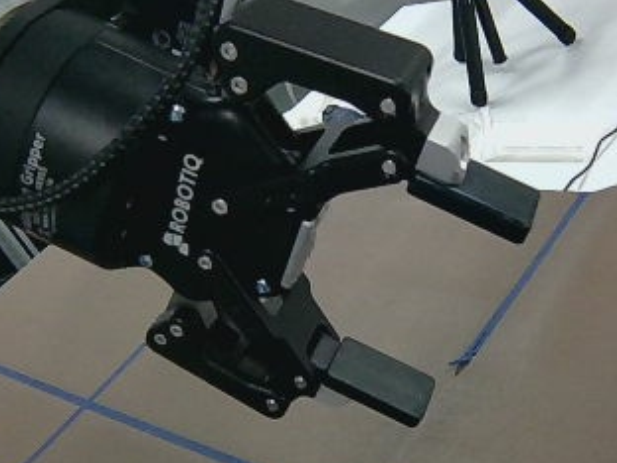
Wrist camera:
1. how much further back is the spot at pixel x=441, y=416 compared to the spot at pixel x=42, y=26
In centimetres, please.
43.7 centimeters
2. dist the spot at pixel x=315, y=196 to the spot at pixel x=441, y=416, in centimetres?
47.8 centimeters
3. nearer the camera? the spot at pixel x=54, y=272 or the spot at pixel x=204, y=424
the spot at pixel x=204, y=424
4. What's the 3D distance the spot at pixel x=204, y=424 to the spot at pixel x=42, y=26, in centimetres?
62.1 centimeters
